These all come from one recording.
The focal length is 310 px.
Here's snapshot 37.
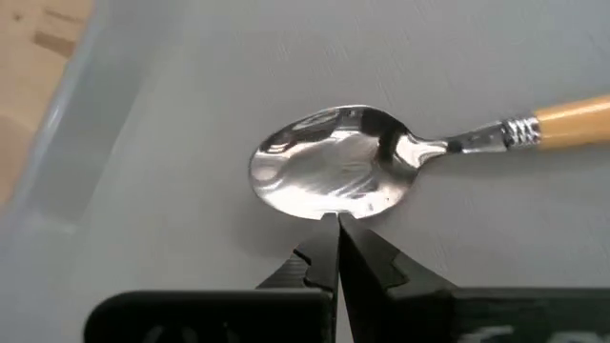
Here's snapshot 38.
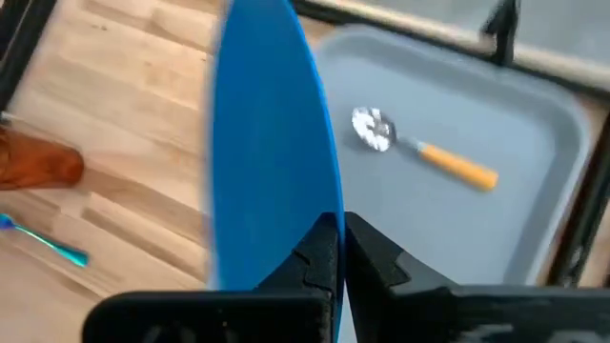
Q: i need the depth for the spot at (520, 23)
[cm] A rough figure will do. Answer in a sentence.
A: The spot at (520, 23) lies at roughly 40 cm from the camera.
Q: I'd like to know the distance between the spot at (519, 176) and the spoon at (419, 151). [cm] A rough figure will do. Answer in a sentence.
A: The spot at (519, 176) and the spoon at (419, 151) sit about 12 cm from each other.
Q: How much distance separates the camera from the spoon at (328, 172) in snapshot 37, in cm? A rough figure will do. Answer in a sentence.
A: From the lens, the spoon at (328, 172) in snapshot 37 is about 12 cm away.
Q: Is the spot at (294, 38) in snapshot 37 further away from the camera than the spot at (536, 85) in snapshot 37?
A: yes
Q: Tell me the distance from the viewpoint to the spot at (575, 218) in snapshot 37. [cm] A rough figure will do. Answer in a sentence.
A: Along the camera's viewing axis, the spot at (575, 218) in snapshot 37 is 11 cm out.
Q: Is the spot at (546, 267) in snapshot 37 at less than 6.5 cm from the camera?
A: no
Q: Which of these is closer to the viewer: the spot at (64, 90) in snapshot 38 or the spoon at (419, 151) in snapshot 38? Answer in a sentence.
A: The spot at (64, 90) in snapshot 38 and the spoon at (419, 151) in snapshot 38 differ in depth, and the closer of them is the spoon at (419, 151) in snapshot 38.
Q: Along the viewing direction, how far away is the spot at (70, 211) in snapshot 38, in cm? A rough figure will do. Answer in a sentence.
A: The depth at the spot at (70, 211) in snapshot 38 is 49 cm.
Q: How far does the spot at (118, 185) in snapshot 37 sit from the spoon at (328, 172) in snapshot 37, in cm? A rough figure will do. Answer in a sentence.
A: The spoon at (328, 172) in snapshot 37 and the spot at (118, 185) in snapshot 37 sit about 10 cm from each other.
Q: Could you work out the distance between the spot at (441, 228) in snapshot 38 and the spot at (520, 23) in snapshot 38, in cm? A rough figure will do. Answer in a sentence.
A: The distance of the spot at (441, 228) in snapshot 38 from the spot at (520, 23) in snapshot 38 is about 29 cm.
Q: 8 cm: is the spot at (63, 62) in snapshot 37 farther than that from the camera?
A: yes
